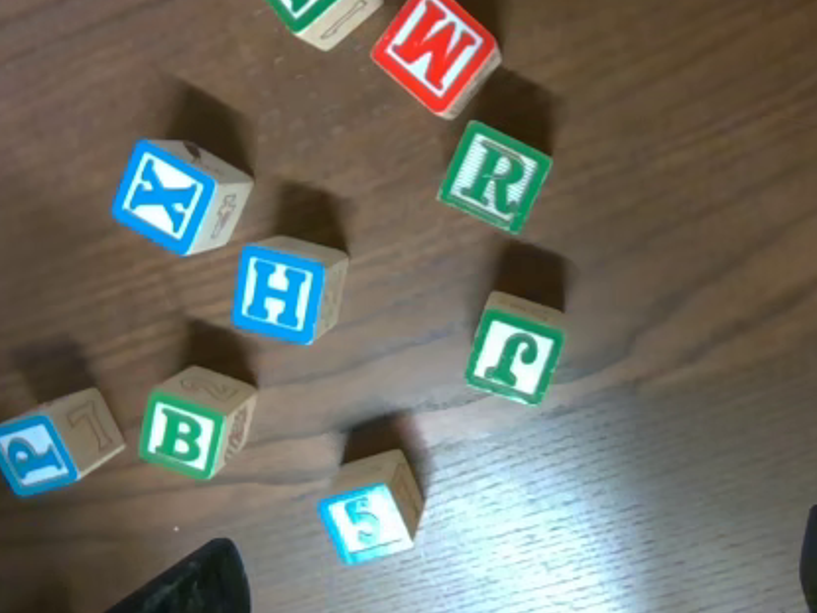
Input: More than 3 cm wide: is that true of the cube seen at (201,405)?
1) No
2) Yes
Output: 2
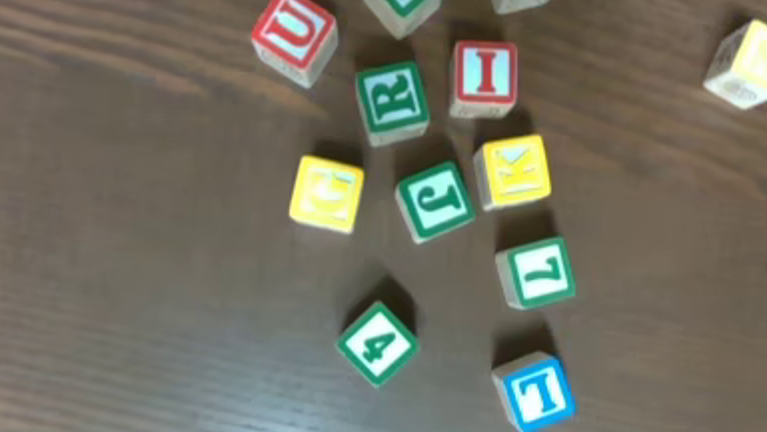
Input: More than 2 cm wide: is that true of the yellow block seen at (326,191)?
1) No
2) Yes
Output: 2
